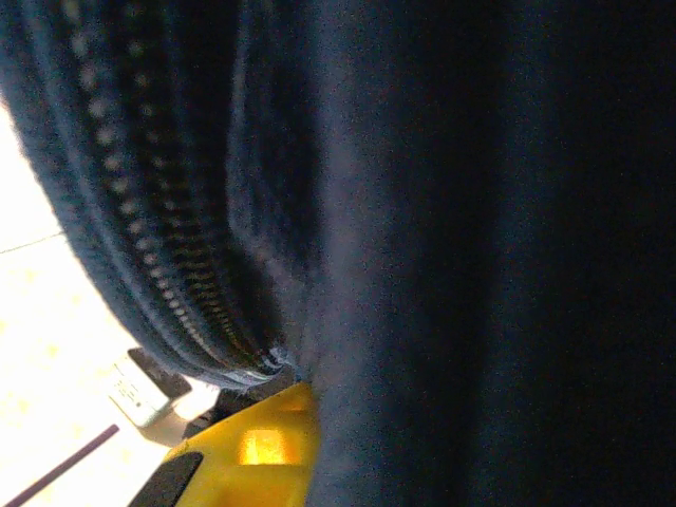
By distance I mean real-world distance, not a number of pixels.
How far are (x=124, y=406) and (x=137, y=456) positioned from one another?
1.805 ft

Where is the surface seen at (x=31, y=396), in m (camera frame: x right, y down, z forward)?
(-0.520, 0.245, 0.683)

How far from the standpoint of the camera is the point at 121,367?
9.68 inches

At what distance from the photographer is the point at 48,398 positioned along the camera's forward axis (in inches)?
27.01

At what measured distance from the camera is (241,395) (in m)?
0.247

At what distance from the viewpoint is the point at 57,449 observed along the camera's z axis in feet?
2.192

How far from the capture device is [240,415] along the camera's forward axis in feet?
0.243

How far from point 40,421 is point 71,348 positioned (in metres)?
0.122

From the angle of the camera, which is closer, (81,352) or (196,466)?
(196,466)

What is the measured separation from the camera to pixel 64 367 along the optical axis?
0.703m

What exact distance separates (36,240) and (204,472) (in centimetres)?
88.1

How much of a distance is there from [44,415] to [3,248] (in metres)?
0.301

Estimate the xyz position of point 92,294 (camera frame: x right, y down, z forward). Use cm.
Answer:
(-45.3, 8.0, 74.2)

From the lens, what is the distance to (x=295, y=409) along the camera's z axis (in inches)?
3.05

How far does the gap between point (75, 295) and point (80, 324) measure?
55 millimetres

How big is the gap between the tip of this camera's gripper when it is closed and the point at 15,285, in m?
0.858

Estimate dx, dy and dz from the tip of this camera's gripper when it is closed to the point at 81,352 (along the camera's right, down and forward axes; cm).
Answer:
(-45.5, 14.3, 62.0)

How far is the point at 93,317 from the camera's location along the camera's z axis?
73.2cm

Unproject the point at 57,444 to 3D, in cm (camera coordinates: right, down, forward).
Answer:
(-46.7, 31.8, 67.0)

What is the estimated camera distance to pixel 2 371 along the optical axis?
0.687 m

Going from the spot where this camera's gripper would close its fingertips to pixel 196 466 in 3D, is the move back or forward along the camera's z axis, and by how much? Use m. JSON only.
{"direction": "back", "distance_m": 0.034}

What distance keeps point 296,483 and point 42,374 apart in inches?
32.72
